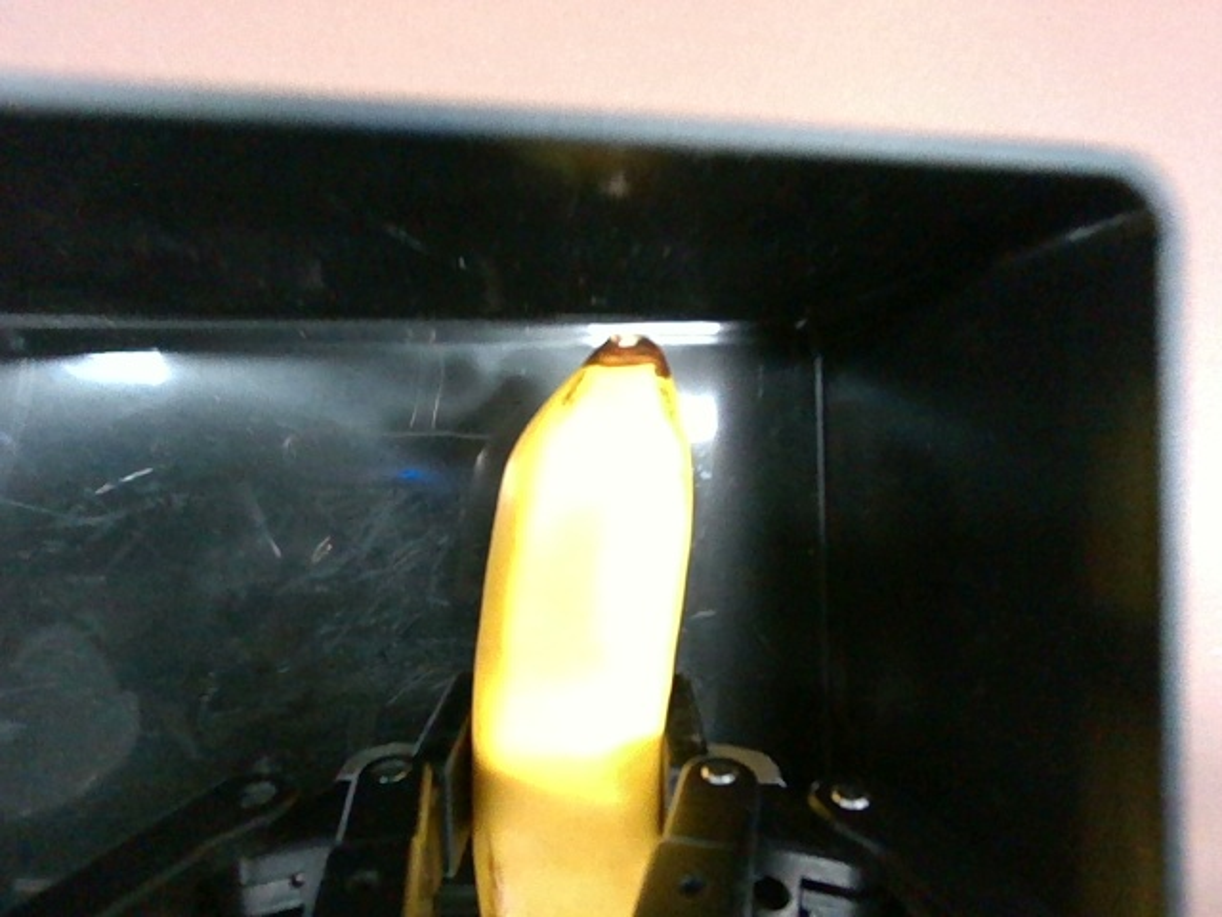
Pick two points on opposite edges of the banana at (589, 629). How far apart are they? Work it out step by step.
Physical span ≈ 3.4 cm
Opposite edges: (482, 618), (677, 639)
Apparent span = √((677 − 482)² + (639 − 618)²) = 196 px
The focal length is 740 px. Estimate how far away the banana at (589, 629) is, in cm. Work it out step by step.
Distance = focal length × physical span ÷ apparent span = 740 × 3.4 ÷ 196 = 12.8 cm
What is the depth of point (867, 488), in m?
0.187
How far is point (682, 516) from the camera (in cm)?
12.7
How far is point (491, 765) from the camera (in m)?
0.128
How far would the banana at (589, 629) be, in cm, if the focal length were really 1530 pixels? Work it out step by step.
Distance = focal length × physical span ÷ apparent span = 1530 × 3.4 ÷ 196 = 26.5 cm
